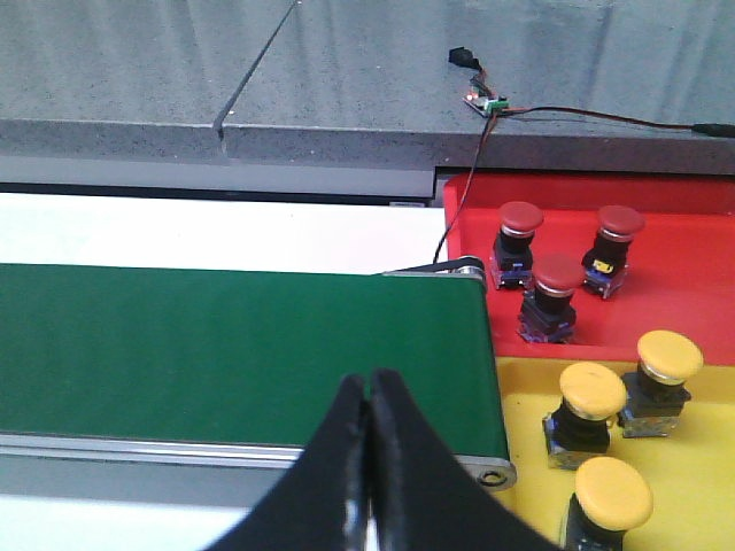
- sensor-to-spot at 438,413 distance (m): 0.335
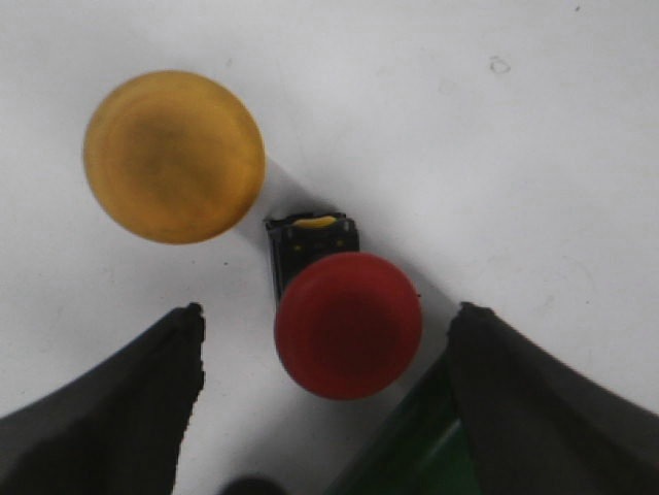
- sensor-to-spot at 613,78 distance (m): 0.217
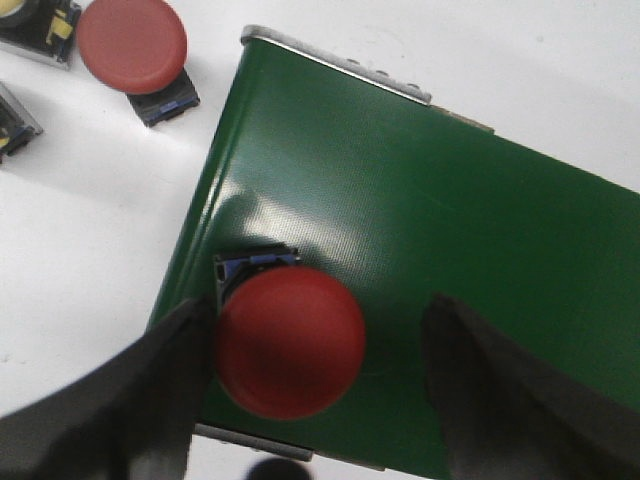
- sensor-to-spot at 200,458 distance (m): 0.264
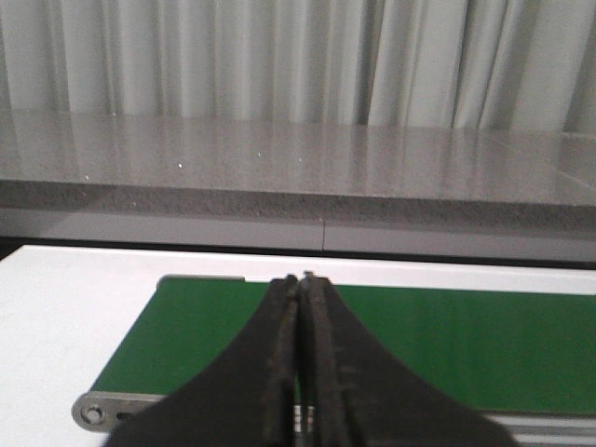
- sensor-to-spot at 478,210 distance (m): 0.594
